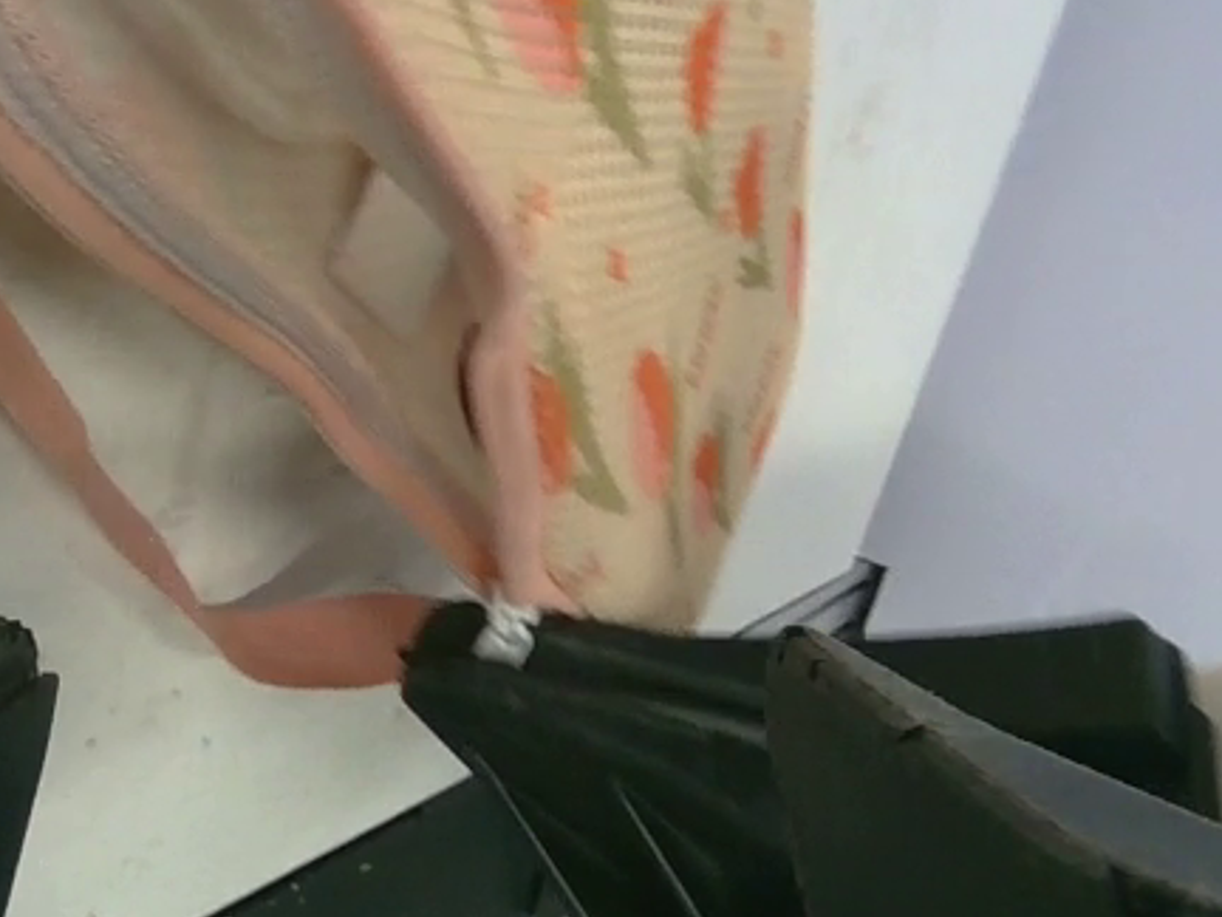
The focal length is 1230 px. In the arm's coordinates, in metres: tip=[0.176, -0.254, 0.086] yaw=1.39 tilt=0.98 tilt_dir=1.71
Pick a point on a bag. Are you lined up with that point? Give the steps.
Bag: at (360, 69)
Going straight down, the gripper lands at: (2, 449)
Gap right in the picture ≈ 0.015 m
Gap up in the picture ≈ 0.063 m
Picture right, in the arm's axes = (cos(yaw), sin(yaw)) = (cos(1.39), sin(1.39)) = (0.180, 0.984)
Picture up, in the arm's axes = (-sin(yaw), cos(yaw)) = (-0.984, 0.180)
Move = gap right × picture right + gap up × picture up = 0.015 × (0.180, 0.984) + 0.063 × (-0.984, 0.180) = (-0.059, 0.026) m
Goal = tip + move = (0.176, -0.254) + (-0.059, 0.026) = (0.117, -0.228) m
Length of the move = √((-0.059)² + 0.026²) = 0.064 m
Lined up (within 0.02 m)? 0.064 ≥ 0.02, so no
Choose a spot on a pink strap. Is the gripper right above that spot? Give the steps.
Pink strap: at (318, 646)
Going straight down, the gripper lands at: (2, 449)
Gap right in the picture ≈ 0.039 m
Gap up in the picture ≈ -0.055 m
Picture right, in the arm's axes = (cos(yaw), sin(yaw)) = (cos(1.39), sin(1.39)) = (0.180, 0.984)
Picture up, in the arm's axes = (-sin(yaw), cos(yaw)) = (-0.984, 0.180)
Move = gap right × picture right + gap up × picture up = 0.039 × (0.180, 0.984) + (-0.055) × (-0.984, 0.180) = (0.061, 0.028) m
Goal = tip + move = (0.176, -0.254) + (0.061, 0.028) = (0.237, -0.226) m
Length of the move = √(0.061² + 0.028²) = 0.067 m
Lined up (within 0.02 m)? 0.067 ≥ 0.02, so no
